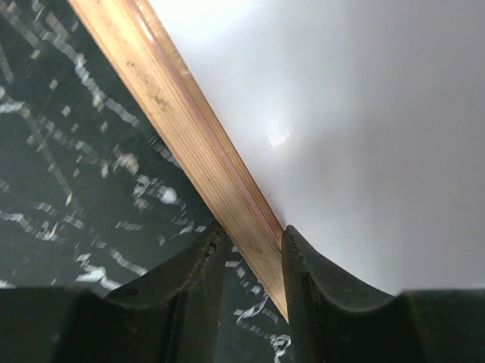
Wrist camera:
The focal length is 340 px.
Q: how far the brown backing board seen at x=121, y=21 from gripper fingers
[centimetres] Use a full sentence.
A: The separation between the fingertips and the brown backing board measures 9.5 centimetres.
